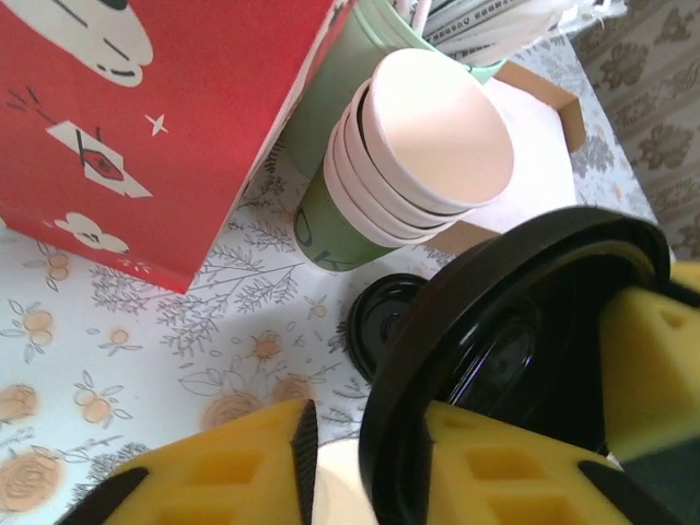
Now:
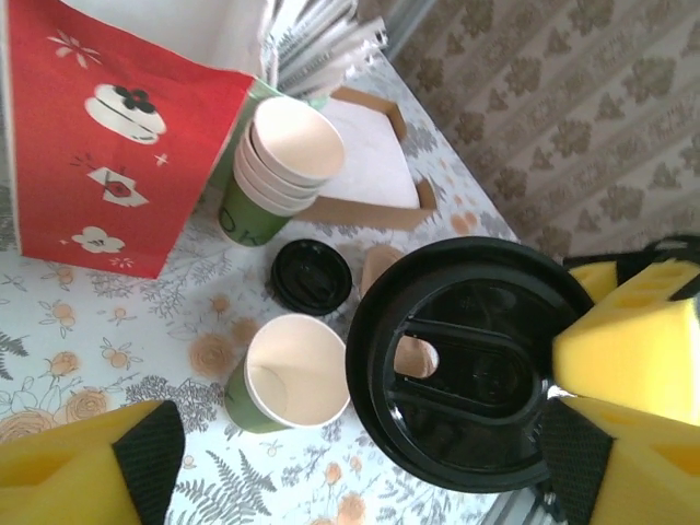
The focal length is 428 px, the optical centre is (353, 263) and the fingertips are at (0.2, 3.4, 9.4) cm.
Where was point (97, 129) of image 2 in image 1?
[28, 38]
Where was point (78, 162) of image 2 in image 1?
[20, 103]
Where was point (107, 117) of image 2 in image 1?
[40, 12]
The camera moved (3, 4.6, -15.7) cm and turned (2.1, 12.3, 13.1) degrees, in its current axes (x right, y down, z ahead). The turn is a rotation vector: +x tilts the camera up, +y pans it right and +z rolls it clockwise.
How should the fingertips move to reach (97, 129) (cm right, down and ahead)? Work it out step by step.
Same point in image 1: (28, 38)
Lens distortion: small
With the camera's turn undone = (28, 38) rotated by (-2.1, -12.3, -13.1) degrees = (-195, 115)
Disparity in x = -195 − 97 = -292 px
Pixels from centre = -195 − 353 = -548 px
Depth = (focal length × move right − pixels from centre × move ahead) / disparity = (428 × 3 − (-548) × (-15.7)) / (-292) = (1284 − 8603.6) / (-292) = -7319.6 / (-292) = 25.1 cm
Right of the camera ≈ -15.2 cm
Down from the camera ≈ -7.9 cm
Offset = (right, down, depth) − fingertips = (-15.2, -7.9, 25.1) − (0.2, 3.4, 9.4) = (-15.4, -11.3, 15.7) cm
Would the fingertips close on that exact spot? no
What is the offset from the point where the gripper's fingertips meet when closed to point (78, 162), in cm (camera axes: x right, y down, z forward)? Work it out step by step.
Same point in image 1: (20, 103)
Lens distortion: small
With the camera's turn undone = (20, 103) rotated by (-2.1, -12.3, -13.1) degrees = (-190, 194)
Disparity in x = -190 − 78 = -268 px
Pixels from centre = -190 − 353 = -543 px
Depth = (focal length × move right − pixels from centre × move ahead) / disparity = (428 × 3 − (-543) × (-15.7)) / (-268) = (1284 − 8525.1) / (-268) = -7241.1 / (-268) = 27.0 cm
Right of the camera ≈ -17.6 cm
Down from the camera ≈ -6.5 cm
Offset = (right, down, depth) − fingertips = (-17.6, -6.5, 27.0) − (0.2, 3.4, 9.4) = (-17.8, -9.9, 17.6) cm
Would the fingertips close on that exact spot? no
